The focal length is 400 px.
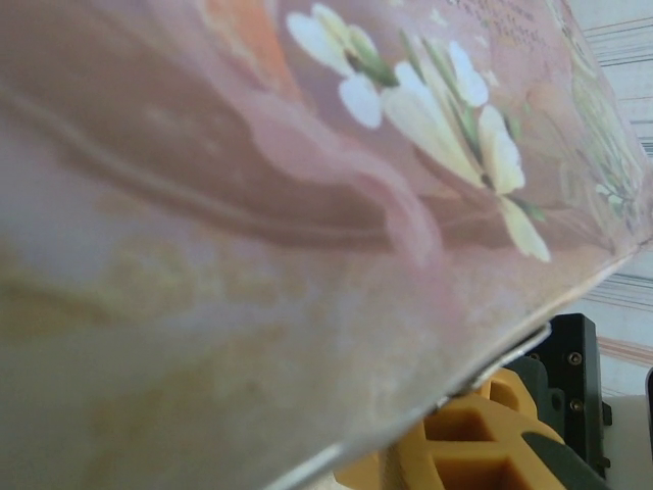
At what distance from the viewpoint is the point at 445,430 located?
64 millimetres

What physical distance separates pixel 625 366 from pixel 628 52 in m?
0.448

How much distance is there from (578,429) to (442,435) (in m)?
0.089

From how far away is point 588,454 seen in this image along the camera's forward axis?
0.391ft

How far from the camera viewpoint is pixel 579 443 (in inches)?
4.78

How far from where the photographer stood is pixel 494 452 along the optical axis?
0.057 metres

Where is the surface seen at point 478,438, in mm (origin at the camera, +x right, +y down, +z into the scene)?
(25, 31, 62)

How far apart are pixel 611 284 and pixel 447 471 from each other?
663mm

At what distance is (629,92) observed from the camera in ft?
1.662

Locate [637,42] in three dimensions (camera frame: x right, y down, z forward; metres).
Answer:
(0.390, -0.248, 0.489)

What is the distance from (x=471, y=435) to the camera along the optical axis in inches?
2.48

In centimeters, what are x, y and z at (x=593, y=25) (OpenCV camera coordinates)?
(35.2, -28.2, 51.1)

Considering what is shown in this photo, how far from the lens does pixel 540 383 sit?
0.415 feet

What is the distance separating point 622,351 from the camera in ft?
1.957

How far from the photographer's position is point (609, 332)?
600 millimetres
